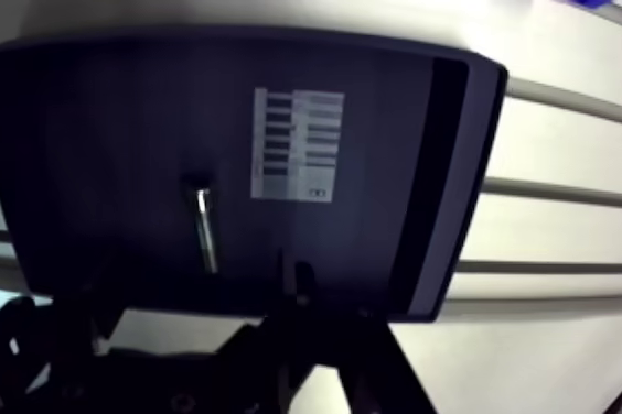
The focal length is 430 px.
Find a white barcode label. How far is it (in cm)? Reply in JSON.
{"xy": [299, 113], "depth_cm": 16.8}
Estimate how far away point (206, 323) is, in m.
0.226
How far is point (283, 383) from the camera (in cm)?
10.6
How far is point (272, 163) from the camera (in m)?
0.180
